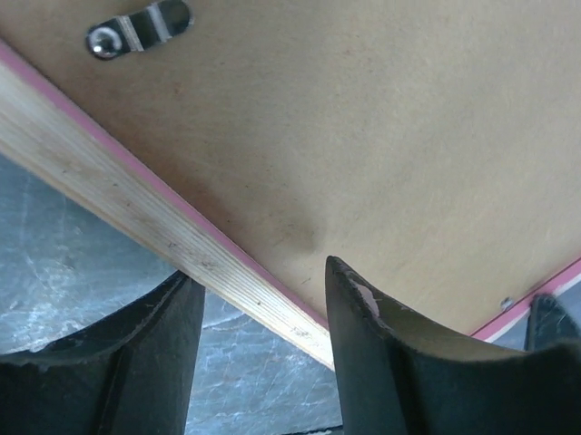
- depth reading for point (x=277, y=326) (inches): 7
- nearest to cam (point (x=159, y=383)|point (x=398, y=72)): point (x=159, y=383)
- point (x=440, y=302) to point (x=554, y=265) straight line (inches): 4
- camera depth of point (x=122, y=240) (inches): 5
